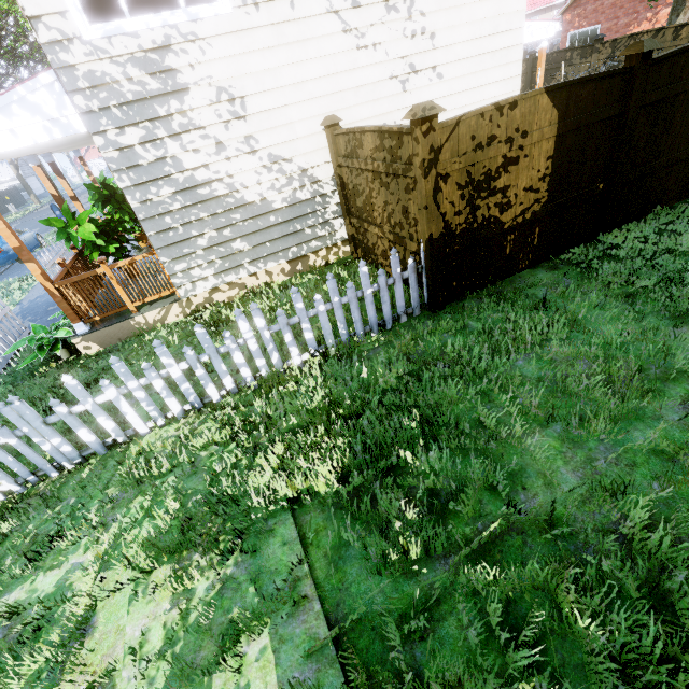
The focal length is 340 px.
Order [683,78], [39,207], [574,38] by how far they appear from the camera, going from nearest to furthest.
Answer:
[683,78] → [574,38] → [39,207]

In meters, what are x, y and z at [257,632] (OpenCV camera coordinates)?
(-0.59, 1.95, 2.33)

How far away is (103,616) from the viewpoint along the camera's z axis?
2686 millimetres

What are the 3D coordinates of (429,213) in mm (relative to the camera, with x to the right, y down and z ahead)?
(1035, -1602, 4219)

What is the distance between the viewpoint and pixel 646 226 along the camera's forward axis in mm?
5617

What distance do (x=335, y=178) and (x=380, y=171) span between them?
1.70 metres

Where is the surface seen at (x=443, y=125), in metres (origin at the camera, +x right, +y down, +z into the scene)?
(1.09, -2.43, 3.82)

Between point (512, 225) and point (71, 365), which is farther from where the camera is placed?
point (71, 365)

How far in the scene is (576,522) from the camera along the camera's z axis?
8.30 feet

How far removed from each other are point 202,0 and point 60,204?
5352 mm

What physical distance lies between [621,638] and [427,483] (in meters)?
1.40

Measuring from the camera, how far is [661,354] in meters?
3.58

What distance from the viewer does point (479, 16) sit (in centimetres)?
628

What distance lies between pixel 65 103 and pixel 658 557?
310 inches

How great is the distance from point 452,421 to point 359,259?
4.63 metres

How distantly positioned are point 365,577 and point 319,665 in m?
0.55

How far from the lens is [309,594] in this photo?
249 cm

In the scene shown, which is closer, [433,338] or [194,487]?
[194,487]

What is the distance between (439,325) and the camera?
15.7ft

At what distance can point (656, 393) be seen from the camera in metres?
2.92

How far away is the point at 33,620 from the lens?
273cm

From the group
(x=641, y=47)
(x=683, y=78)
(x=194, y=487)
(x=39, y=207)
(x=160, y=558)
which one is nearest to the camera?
(x=160, y=558)

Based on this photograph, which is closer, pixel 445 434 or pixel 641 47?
pixel 445 434
